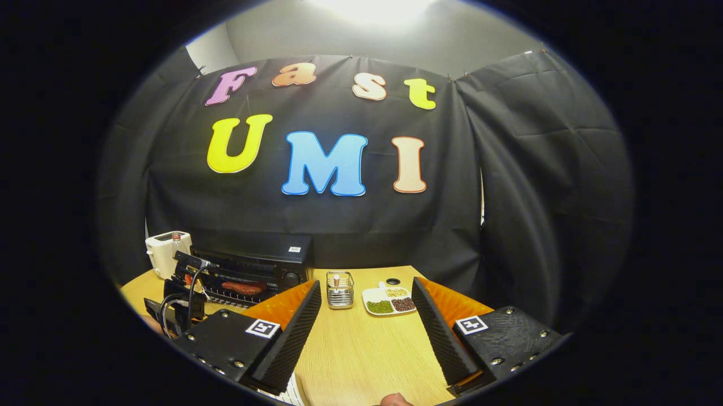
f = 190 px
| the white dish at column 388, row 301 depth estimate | 0.446 meters |
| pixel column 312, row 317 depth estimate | 0.106 meters |
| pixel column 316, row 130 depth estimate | 0.686 meters |
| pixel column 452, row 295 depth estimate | 0.104 meters |
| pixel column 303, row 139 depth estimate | 0.676 meters |
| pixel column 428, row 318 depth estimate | 0.093 meters |
